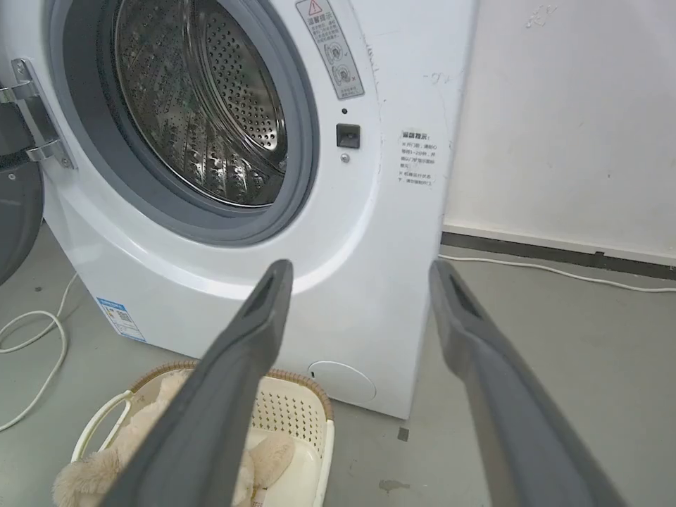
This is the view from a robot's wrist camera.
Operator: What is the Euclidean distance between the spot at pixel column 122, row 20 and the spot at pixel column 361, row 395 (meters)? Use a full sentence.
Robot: Going straight from the spot at pixel column 122, row 20 to the spot at pixel column 361, row 395 covers 0.613 meters.
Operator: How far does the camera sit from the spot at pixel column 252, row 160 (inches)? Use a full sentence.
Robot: From the lens, the spot at pixel column 252, row 160 is about 19.6 inches away.
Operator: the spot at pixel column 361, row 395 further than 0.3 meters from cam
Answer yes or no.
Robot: Yes.
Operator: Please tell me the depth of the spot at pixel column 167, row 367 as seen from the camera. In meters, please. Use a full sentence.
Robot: Seen from the camera, the spot at pixel column 167, row 367 lies at a depth of 0.514 meters.
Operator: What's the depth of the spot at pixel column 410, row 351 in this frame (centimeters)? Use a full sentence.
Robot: The z-distance from the camera to the spot at pixel column 410, row 351 is 44.6 centimeters.
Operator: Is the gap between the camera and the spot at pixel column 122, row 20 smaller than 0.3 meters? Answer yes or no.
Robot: No.
